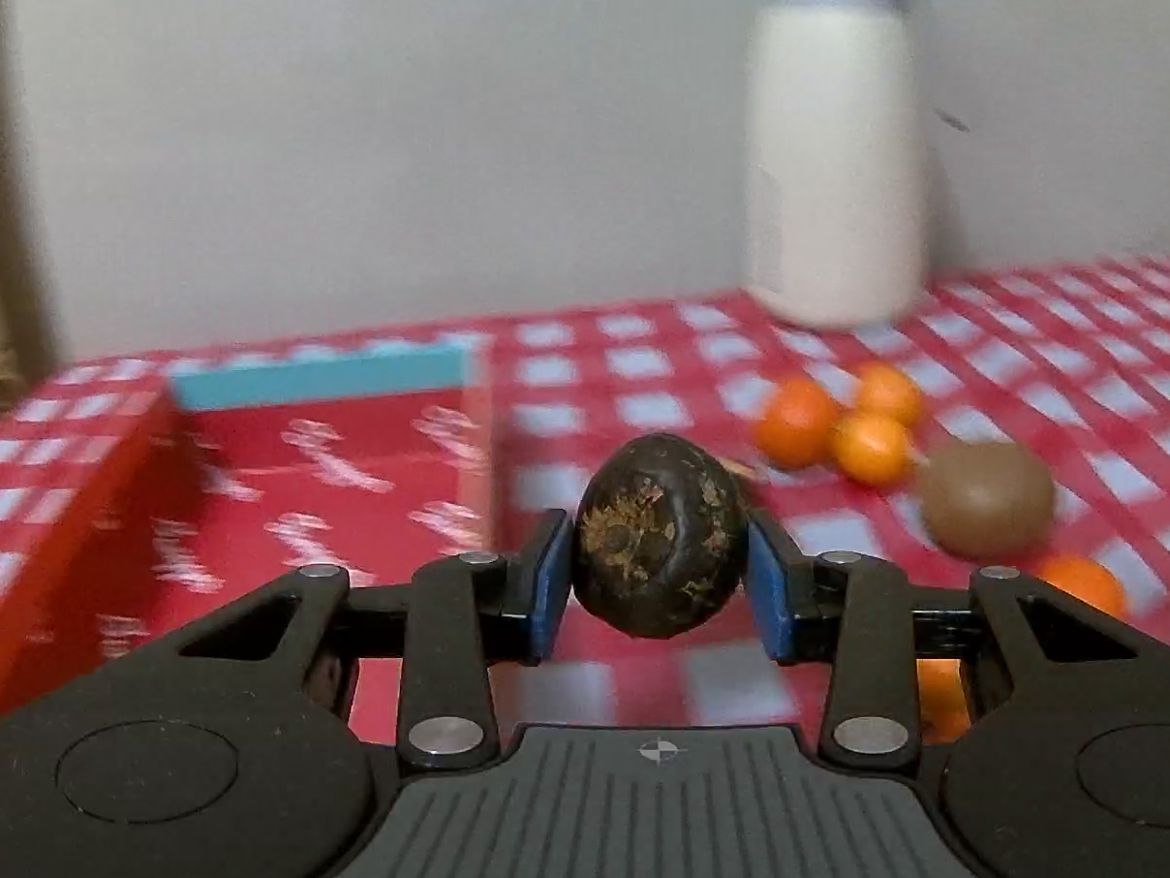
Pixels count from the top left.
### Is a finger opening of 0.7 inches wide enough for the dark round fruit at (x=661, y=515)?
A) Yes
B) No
B) No

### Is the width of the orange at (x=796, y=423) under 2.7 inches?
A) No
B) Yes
B) Yes

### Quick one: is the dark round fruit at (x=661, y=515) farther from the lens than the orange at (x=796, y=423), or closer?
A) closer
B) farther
A) closer

